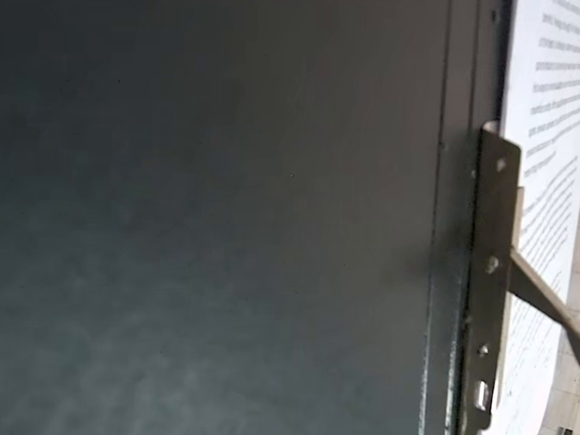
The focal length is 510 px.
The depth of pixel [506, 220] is 127 mm.
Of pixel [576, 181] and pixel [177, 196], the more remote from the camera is pixel [576, 181].
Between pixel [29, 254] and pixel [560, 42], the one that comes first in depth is pixel [29, 254].
